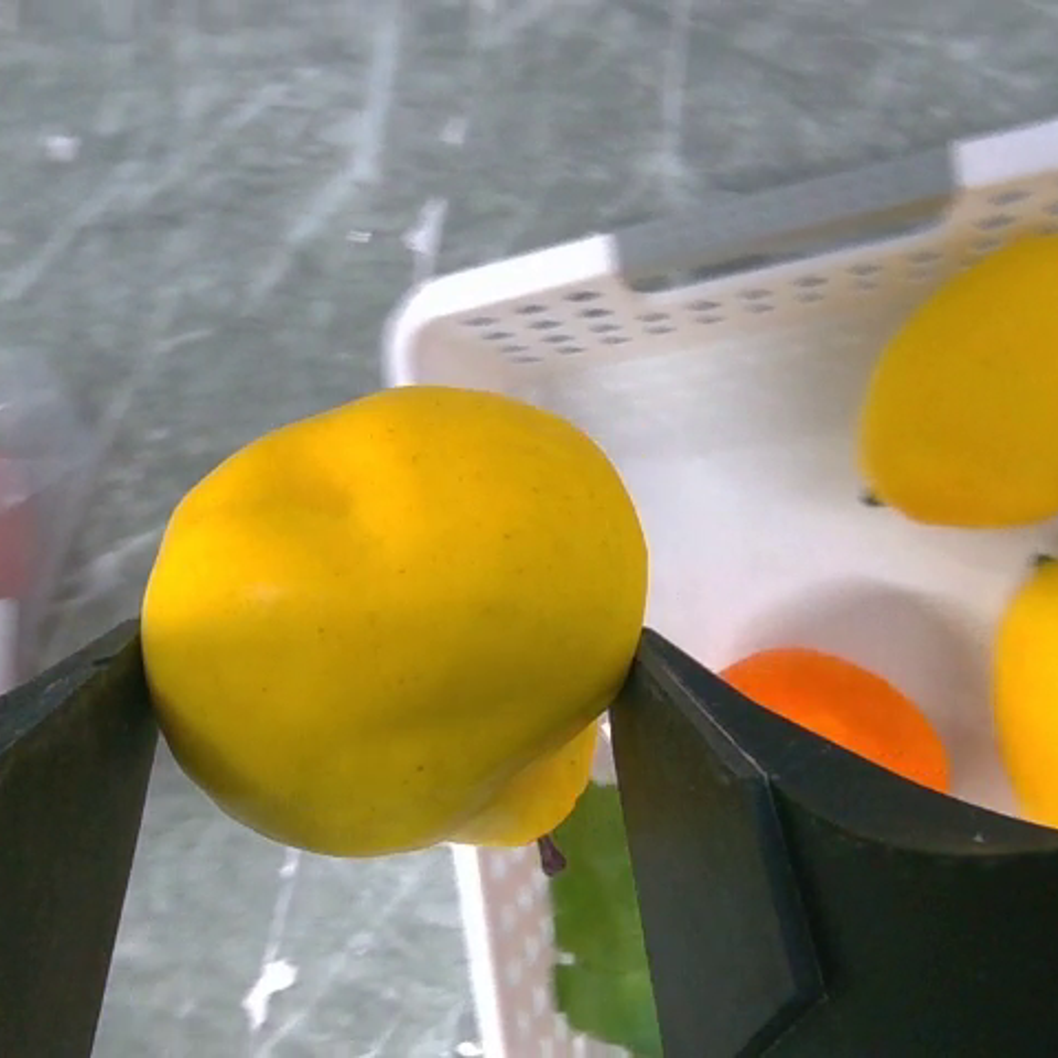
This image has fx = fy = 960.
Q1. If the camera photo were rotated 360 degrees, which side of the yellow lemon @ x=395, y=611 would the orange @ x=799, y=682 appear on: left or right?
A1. right

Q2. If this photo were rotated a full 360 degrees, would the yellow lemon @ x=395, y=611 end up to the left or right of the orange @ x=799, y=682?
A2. left

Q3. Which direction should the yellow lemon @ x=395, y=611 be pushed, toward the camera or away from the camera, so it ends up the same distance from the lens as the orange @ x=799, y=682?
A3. away from the camera

